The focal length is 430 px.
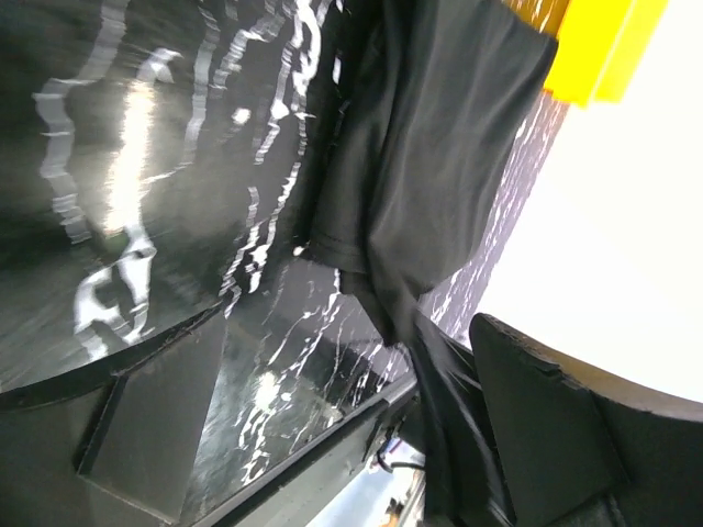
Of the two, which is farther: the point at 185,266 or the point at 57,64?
the point at 185,266

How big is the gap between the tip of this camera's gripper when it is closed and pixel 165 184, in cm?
8.2

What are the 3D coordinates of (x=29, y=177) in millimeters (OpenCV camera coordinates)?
(-90, -25, 117)

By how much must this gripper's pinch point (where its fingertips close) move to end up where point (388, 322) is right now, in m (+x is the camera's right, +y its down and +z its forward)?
(0.024, 0.015, 0.117)

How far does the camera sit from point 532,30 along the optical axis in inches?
12.94

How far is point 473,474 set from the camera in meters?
0.233

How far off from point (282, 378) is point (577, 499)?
0.233 m

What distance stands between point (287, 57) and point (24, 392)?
0.149m

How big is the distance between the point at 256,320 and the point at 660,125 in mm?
784

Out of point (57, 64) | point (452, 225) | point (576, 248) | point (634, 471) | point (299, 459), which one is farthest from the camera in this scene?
point (576, 248)

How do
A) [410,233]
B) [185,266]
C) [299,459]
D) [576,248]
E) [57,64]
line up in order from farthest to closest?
1. [576,248]
2. [299,459]
3. [410,233]
4. [185,266]
5. [57,64]

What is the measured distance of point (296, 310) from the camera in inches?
10.56

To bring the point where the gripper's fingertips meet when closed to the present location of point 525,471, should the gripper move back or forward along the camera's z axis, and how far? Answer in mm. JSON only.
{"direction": "back", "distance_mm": 44}

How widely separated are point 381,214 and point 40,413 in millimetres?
186

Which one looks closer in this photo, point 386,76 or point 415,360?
point 386,76

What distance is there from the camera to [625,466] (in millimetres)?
67

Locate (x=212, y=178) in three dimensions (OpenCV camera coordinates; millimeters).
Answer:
(-56, -35, 169)

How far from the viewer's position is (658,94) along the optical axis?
706mm

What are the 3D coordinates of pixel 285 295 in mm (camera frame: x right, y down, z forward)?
(-40, 17, 250)

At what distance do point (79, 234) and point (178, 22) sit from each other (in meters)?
0.074

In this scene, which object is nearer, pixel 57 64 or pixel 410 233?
pixel 57 64

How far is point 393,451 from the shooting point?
65.8cm

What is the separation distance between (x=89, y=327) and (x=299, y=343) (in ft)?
0.500

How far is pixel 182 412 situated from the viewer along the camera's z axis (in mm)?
113

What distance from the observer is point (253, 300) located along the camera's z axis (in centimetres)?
22.7

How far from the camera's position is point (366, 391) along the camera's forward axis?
471 millimetres

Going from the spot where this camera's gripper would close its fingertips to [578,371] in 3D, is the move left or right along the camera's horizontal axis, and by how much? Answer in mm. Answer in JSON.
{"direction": "right", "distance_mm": 52}
